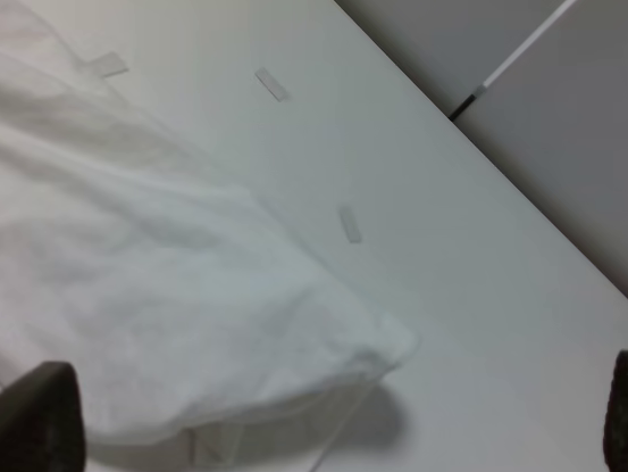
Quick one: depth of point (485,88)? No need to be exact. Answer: 0.63 m
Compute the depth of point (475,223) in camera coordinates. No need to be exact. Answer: 0.60 m
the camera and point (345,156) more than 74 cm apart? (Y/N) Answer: N
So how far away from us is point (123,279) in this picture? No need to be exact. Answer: 0.39 m
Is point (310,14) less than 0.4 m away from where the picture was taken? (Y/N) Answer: N
